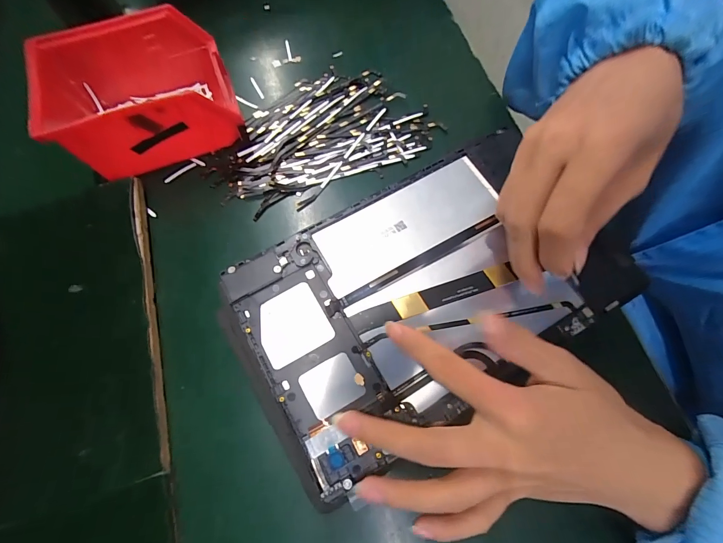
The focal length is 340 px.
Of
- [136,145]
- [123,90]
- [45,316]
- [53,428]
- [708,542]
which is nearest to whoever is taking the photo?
[708,542]

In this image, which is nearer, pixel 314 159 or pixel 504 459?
pixel 504 459

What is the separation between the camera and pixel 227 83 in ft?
1.094

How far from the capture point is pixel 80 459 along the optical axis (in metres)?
0.225

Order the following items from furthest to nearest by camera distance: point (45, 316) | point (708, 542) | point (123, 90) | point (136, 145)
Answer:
1. point (123, 90)
2. point (136, 145)
3. point (45, 316)
4. point (708, 542)

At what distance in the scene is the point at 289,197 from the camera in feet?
0.994

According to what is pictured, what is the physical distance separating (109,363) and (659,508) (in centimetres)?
34.7

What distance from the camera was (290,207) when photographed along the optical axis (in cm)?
30.1

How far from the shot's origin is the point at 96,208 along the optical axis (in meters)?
0.285

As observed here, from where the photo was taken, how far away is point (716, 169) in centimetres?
23.0

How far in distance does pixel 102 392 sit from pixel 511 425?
10.56 inches

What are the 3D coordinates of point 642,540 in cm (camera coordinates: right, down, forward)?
(14.8, 14.2, 17.9)

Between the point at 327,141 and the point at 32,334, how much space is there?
277 millimetres

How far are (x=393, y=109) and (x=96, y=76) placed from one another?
272 millimetres

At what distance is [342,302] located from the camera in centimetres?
21.5

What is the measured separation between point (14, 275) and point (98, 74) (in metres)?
0.189

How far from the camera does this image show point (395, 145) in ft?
1.043

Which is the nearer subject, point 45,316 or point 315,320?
point 315,320

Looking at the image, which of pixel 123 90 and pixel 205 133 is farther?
pixel 123 90

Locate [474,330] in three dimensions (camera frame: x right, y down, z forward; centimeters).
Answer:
(7.0, 3.7, 21.2)

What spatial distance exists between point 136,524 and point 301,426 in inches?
4.98

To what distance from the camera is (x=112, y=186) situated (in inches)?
11.52

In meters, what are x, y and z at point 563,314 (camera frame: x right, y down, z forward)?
(0.130, 0.027, 0.218)
